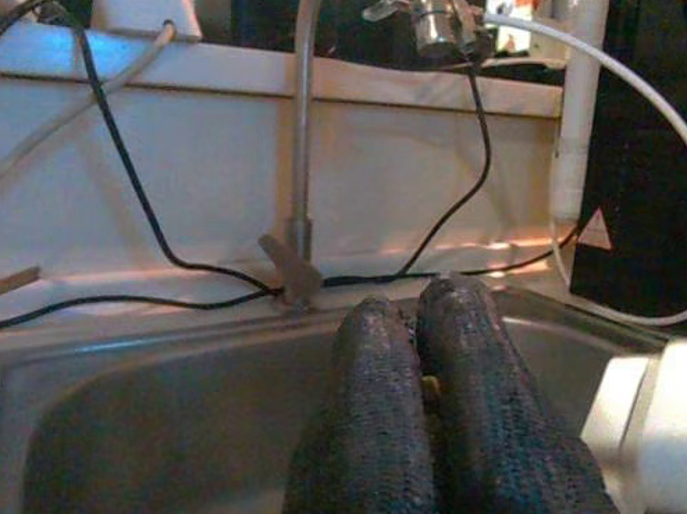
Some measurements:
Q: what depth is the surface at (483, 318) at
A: 8.0 centimeters
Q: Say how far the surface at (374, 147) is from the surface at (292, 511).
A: 56.4 centimeters
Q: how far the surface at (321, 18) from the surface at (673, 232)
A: 38.8 centimeters
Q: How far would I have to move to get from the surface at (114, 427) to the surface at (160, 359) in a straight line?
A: 6.0 centimeters
